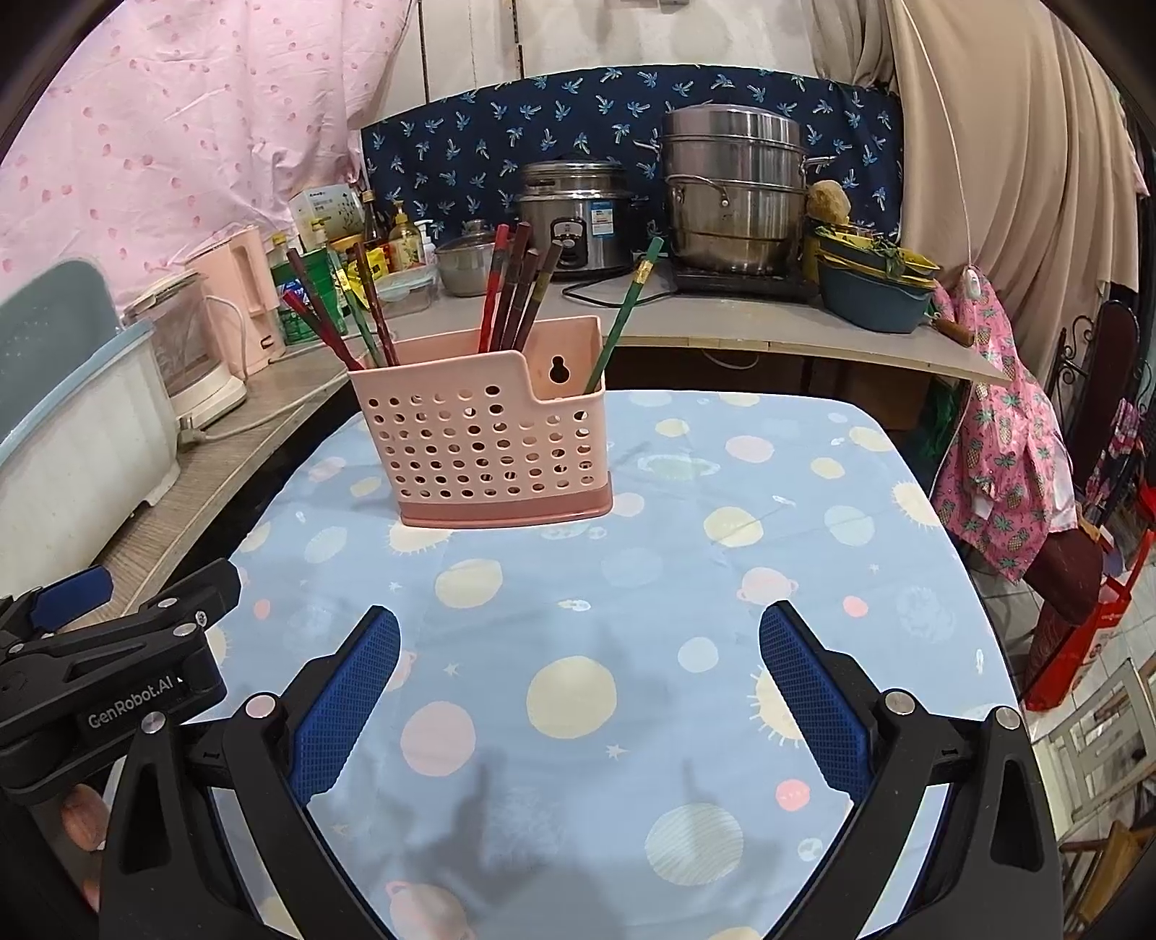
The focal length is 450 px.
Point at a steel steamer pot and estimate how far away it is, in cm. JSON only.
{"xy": [736, 164], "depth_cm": 56.8}
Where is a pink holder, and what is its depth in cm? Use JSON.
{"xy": [491, 439], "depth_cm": 31.2}
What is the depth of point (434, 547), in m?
0.34
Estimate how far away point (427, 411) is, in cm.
29.9
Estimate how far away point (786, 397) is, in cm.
48.9
